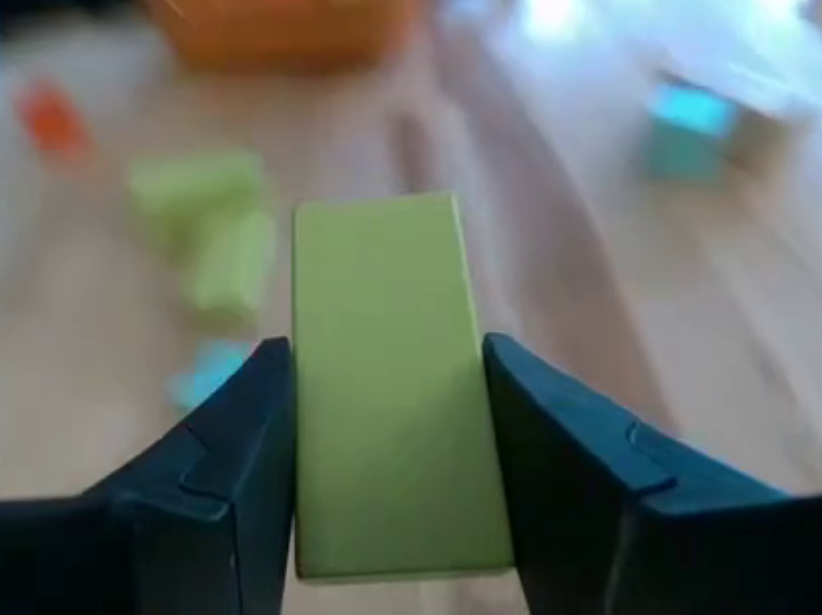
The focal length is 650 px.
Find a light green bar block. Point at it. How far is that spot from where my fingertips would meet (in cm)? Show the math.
Where the fingertips would meet: at (398, 367), depth ≈ 10.9 cm
Light green bar block: at (399, 497), depth ≈ 8.7 cm
Ahead = object depth - fingertip depth = 8.7 - 10.9 = -2.2 cm
Right of the fingertips ≈ -0.2 cm
Down from the fingertips ≈ 1.4 cm
Straight-line distance = √(ahead² + right² + down²) = √((-2.2)² + (-0.2)² + 1.4²) = 2.6 cm
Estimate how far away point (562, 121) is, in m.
0.361
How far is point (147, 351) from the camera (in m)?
0.285
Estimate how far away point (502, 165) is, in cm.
34.1
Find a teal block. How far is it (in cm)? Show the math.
Position in the image: (694, 115)
Edges: (681, 180), (699, 89)
Span in pixels = √((699 - 681)² + (180 - 89)²) = 93 px
Actual span ≈ 4.3 cm
Depth = focal length · actual span / span in pixels = 650 · 4.3 / 93 = 30.1 cm
